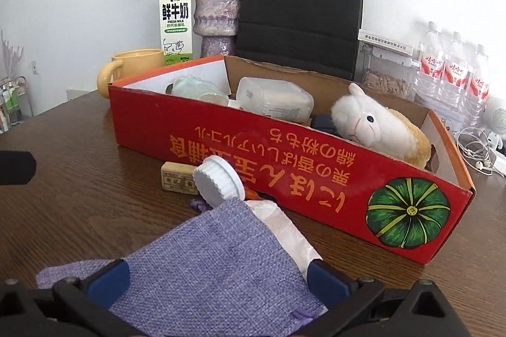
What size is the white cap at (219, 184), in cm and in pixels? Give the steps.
Actual size ≈ 3.1 cm
Opposite edges: (204, 161), (228, 198)
Size in the image = √((228 - 204)² + (198 - 161)²) = 44 px
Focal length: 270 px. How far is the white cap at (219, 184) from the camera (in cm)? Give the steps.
Depth = focal length × actual size / size in the image = 270 × 3.1 / 44 = 19.0 cm
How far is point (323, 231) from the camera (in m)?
0.190
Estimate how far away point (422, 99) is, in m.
0.376
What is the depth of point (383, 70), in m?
0.404
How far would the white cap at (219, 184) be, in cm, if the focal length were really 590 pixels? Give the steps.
Depth = focal length × actual size / size in the image = 590 × 3.1 / 44 = 41.6 cm
